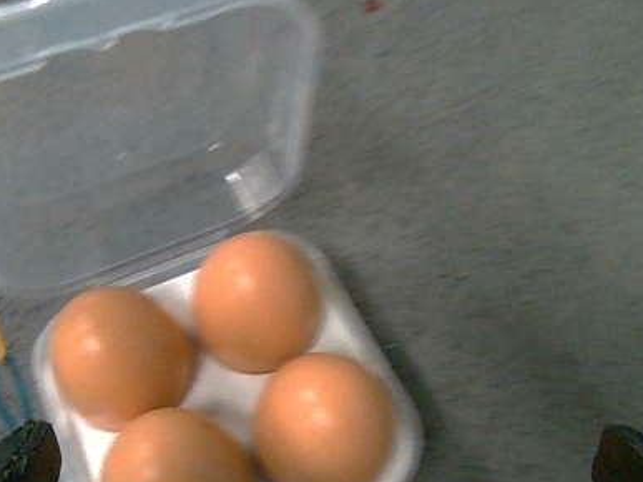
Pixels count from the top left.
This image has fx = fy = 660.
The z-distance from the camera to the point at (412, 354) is 0.249 metres.
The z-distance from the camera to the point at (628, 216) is 0.297 metres.
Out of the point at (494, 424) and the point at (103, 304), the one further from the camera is the point at (494, 424).
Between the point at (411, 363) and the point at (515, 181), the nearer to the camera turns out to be the point at (411, 363).
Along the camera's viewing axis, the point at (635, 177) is 0.311 metres out.
